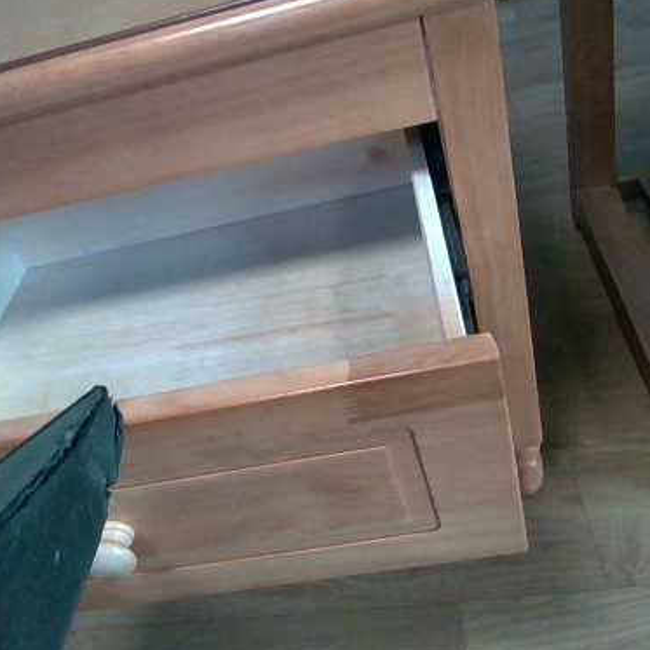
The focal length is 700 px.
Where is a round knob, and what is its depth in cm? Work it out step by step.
Position in the image: (114, 561)
Edges: (114, 521), (114, 577)
Size in the image = 577 - 521 = 56 px
Physical size ≈ 2.4 cm
Depth = focal length · physical size / size in the image = 700 · 2.4 / 56 = 30.0 cm
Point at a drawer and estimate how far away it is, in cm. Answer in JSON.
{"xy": [265, 314], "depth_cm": 46.7}
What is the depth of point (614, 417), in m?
0.674
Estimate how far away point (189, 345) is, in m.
0.461
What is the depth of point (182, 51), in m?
0.357
